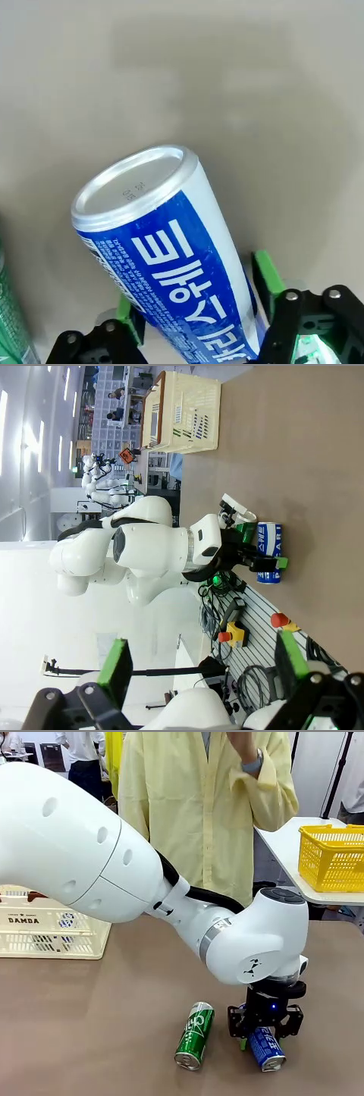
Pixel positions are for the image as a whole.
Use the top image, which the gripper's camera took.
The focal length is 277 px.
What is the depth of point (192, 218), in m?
0.083
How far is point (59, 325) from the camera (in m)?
0.166
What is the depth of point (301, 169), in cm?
13.4
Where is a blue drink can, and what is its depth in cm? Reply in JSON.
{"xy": [178, 264], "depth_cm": 8.6}
